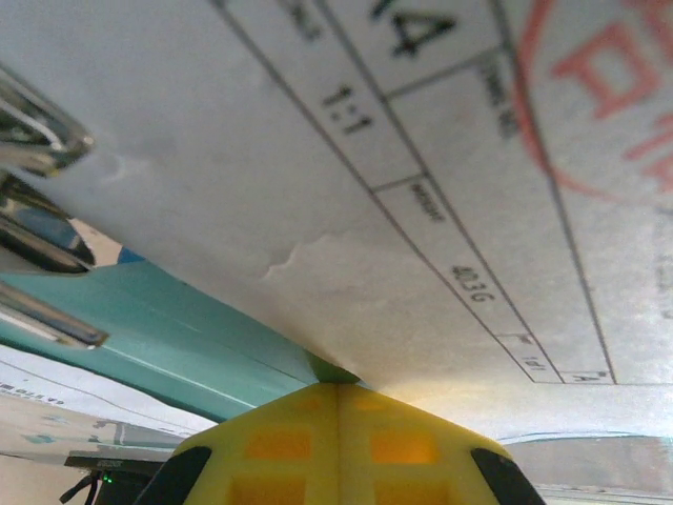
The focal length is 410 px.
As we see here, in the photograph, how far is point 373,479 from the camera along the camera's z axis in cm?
5.7

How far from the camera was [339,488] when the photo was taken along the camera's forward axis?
0.055 metres

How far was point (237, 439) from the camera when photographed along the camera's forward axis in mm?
66

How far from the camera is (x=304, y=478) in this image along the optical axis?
0.057m

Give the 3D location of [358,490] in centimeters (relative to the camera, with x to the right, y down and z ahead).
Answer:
(0.3, 3.1, 5.4)

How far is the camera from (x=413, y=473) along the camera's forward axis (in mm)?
58

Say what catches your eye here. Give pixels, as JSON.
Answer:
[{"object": "sheet", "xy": [420, 210]}]

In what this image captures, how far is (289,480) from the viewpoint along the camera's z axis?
0.058 m

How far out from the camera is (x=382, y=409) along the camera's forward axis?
7.6 cm

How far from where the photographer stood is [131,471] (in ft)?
1.367
